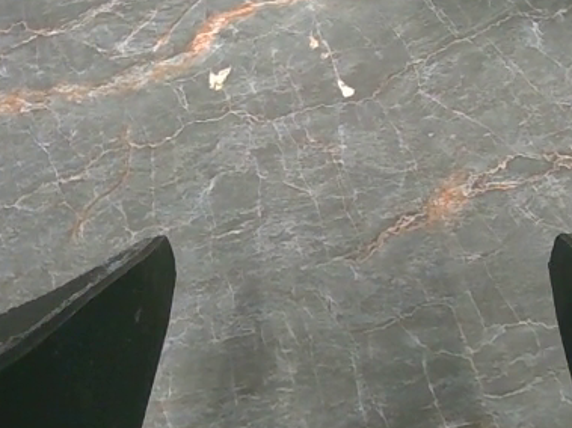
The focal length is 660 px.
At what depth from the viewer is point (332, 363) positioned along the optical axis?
0.203 meters

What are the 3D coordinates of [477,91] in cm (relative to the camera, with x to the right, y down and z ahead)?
(7.1, -4.5, 23.2)

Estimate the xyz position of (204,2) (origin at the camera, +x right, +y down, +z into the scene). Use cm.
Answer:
(-3.2, -8.4, 26.1)

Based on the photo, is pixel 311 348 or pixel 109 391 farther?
pixel 311 348

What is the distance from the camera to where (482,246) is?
0.210m

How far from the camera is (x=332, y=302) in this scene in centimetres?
21.0

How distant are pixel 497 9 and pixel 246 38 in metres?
0.098

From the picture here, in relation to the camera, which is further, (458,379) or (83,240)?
(83,240)

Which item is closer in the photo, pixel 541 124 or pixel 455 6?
pixel 541 124

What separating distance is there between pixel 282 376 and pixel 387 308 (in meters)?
0.038

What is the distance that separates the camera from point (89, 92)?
0.251m

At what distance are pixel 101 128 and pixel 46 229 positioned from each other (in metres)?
0.041

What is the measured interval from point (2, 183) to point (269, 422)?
12.6cm

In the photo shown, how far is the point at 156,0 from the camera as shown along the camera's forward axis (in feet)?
0.867

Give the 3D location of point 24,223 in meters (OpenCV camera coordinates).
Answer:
(-0.087, 0.003, 0.234)

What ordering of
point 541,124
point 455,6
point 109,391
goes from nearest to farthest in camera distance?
point 109,391, point 541,124, point 455,6

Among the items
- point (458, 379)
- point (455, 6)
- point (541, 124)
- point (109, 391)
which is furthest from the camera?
point (455, 6)

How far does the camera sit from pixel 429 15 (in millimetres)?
246

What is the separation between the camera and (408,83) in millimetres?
236

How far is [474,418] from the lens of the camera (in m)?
0.192

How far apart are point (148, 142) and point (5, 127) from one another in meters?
0.054

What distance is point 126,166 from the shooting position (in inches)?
9.37

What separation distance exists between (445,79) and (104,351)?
0.166 metres
